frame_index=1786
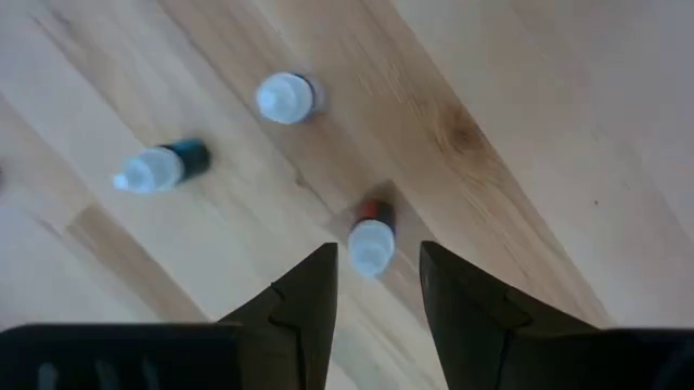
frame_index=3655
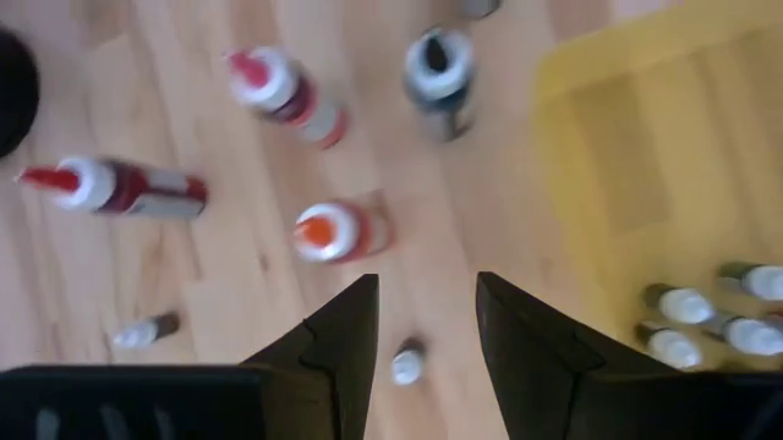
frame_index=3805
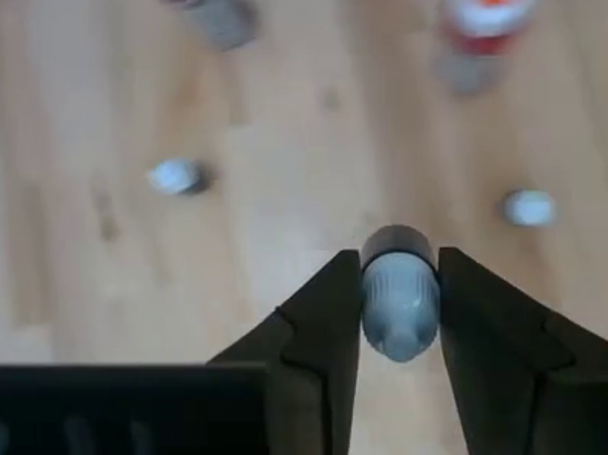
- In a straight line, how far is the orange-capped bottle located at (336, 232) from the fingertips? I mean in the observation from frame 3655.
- 9 cm
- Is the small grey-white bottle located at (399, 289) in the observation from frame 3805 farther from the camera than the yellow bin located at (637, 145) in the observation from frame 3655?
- no
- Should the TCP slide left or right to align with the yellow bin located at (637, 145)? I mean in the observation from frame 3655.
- right
